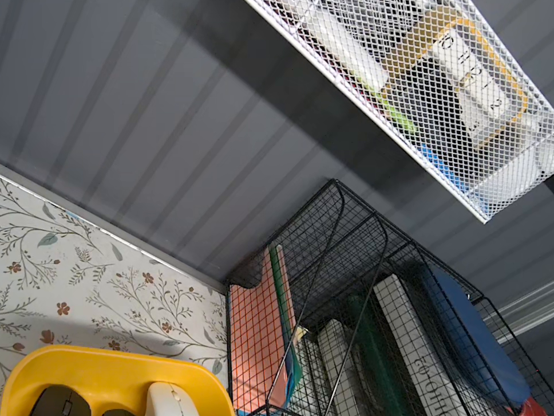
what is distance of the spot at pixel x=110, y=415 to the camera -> 0.348 m
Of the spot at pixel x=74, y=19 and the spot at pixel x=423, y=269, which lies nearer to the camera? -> the spot at pixel x=74, y=19
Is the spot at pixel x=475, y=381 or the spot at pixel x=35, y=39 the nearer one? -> the spot at pixel x=35, y=39
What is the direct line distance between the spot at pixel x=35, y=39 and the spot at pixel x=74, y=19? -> 0.053 m
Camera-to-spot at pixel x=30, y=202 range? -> 0.459 m
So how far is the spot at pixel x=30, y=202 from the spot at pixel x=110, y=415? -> 0.283 m
